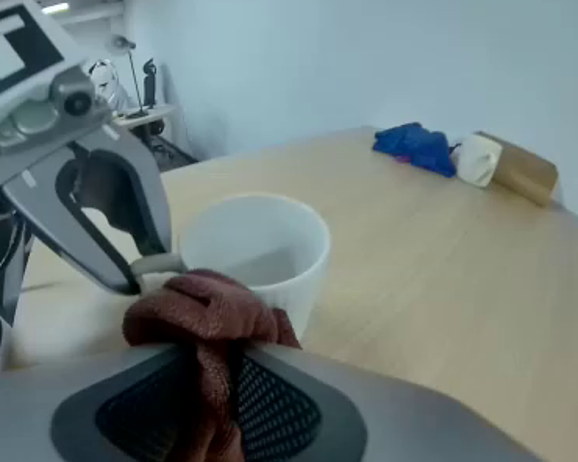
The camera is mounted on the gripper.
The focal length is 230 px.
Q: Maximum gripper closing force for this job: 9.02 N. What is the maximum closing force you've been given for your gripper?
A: 9.02 N
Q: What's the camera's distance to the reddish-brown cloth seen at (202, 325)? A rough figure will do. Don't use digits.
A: Nine centimetres
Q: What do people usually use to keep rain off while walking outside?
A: An umbrella
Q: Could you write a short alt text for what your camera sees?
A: A robot gripper holds a reddish-brown cloth beside a white cup on a light wooden table, with another robot arm close by.
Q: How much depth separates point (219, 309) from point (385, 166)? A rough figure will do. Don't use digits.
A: Forty-four centimetres
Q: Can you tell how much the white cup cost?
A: No, I can't tell its price from the photo.
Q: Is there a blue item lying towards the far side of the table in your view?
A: Yes, a crumpled-looking blue item lies near the wall.
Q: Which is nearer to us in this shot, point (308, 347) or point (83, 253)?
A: Point (83, 253)
